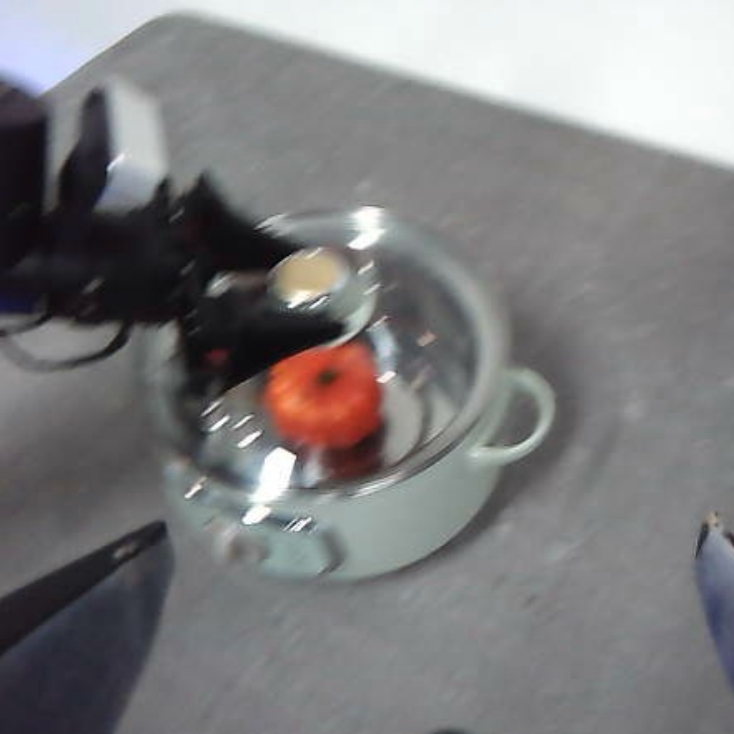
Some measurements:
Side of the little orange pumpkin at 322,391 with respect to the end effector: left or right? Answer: Left, that's it.
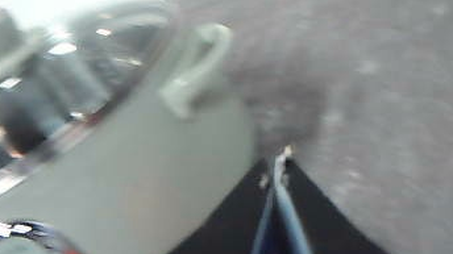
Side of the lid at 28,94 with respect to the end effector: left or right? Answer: Left, that's it.
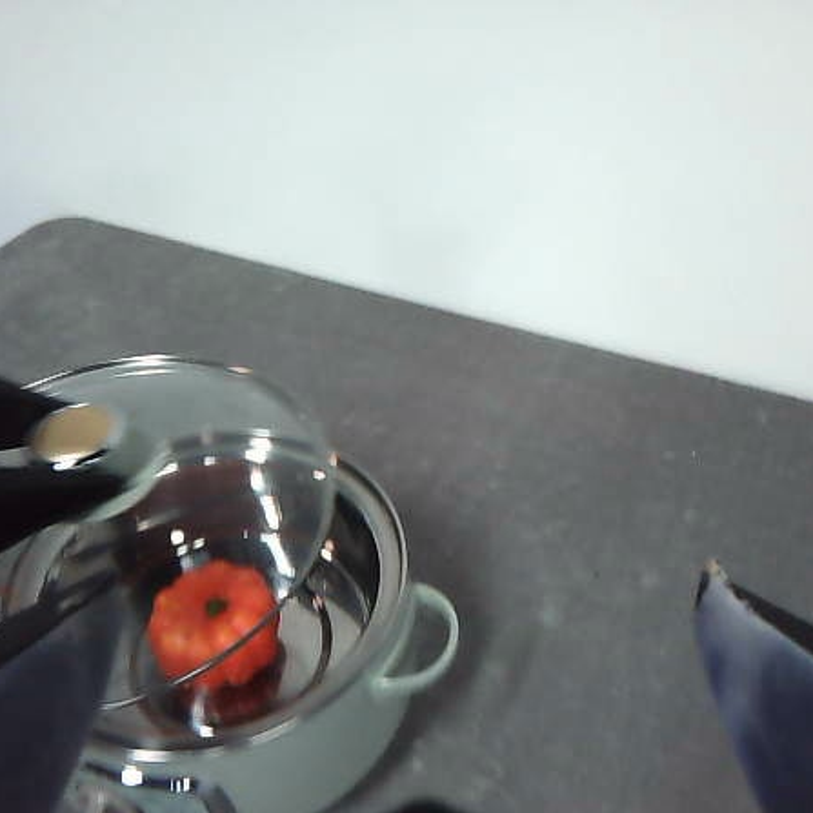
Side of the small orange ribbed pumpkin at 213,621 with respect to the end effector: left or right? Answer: Left, that's it.
